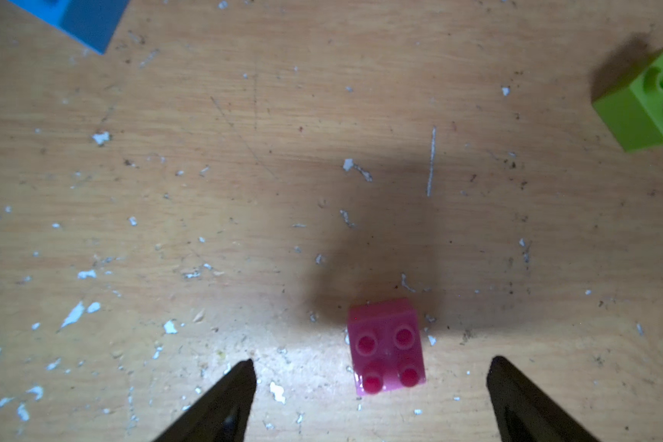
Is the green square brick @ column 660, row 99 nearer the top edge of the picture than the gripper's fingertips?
Yes.

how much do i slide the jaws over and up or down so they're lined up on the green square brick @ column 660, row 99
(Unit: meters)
That's 0.131 meters right and 0.085 meters up.

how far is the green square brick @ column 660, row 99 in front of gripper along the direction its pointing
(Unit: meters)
The green square brick @ column 660, row 99: 0.064 meters.

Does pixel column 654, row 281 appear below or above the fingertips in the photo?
Pixel column 654, row 281 appears above the fingertips in the photo.

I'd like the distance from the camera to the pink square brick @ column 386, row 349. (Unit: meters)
The camera is 0.111 meters from the pink square brick @ column 386, row 349.

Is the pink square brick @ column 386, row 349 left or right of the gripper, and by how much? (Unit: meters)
For the pink square brick @ column 386, row 349: 0.009 meters right.

